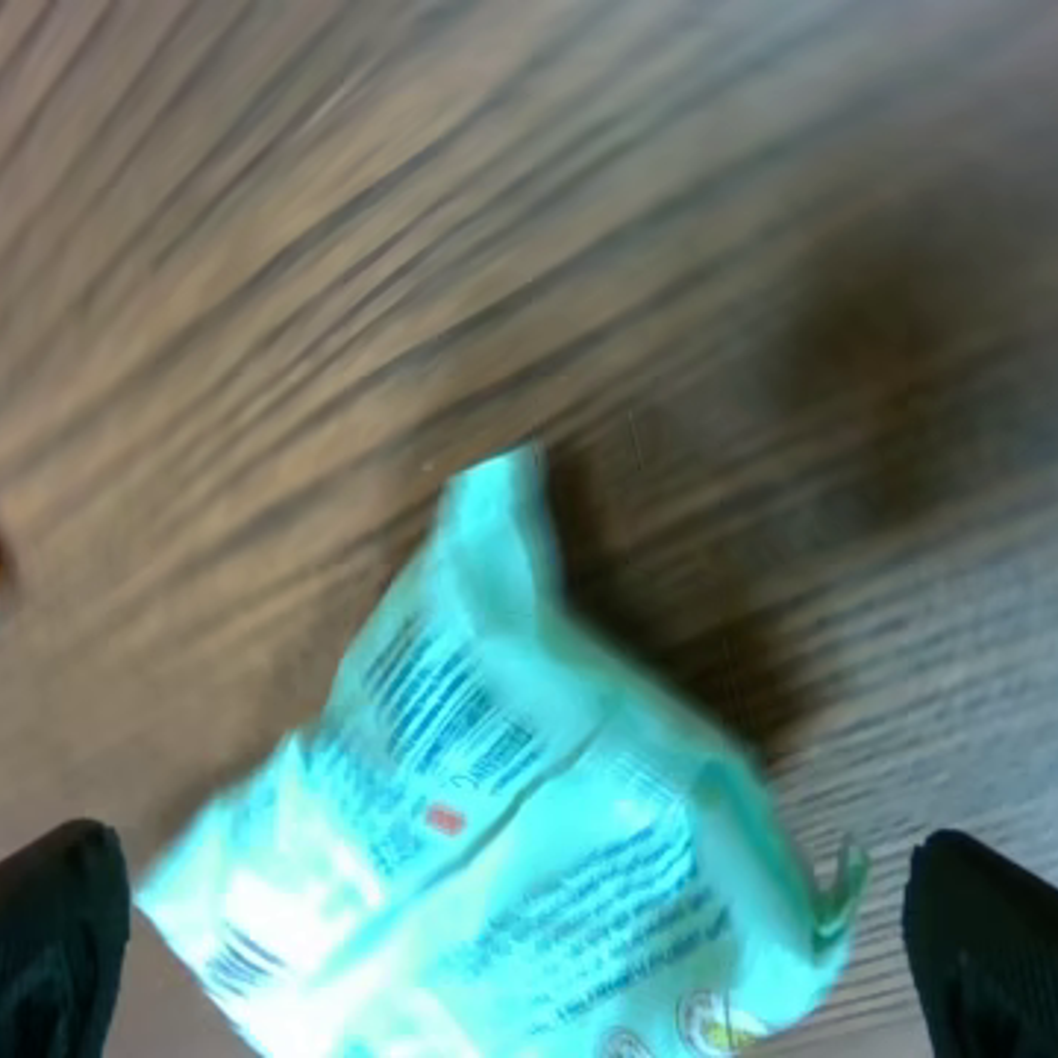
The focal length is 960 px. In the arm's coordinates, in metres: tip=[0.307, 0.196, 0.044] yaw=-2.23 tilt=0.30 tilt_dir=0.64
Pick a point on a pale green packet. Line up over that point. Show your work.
Pale green packet: pixel (495, 877)
Spot straight below the gripper: (587, 727)
Offset right in the image ≈ -0.012 m
Offset up in the image ≈ -0.026 m
Image right, in the arm's axes = (cos(yaw), sin(yaw)) = (cos(-2.23), sin(-2.23)) = (-0.612, -0.790)
Image up, in the arm's axes = (-sin(yaw), cos(yaw)) = (0.790, -0.612)
Move = offset right · image right + offset up · image up = -0.012 · (-0.612, -0.790) + (-0.026) · (0.790, -0.612) = (-0.013, 0.025) m
New position = tip + move = (0.307, 0.196) + (-0.013, 0.025) = (0.294, 0.221) m
Distance to move = √((-0.013)² + 0.025²) = 0.028 m
Already lined up (within 0.02 m)? 0.028 ≥ 0.02, so no
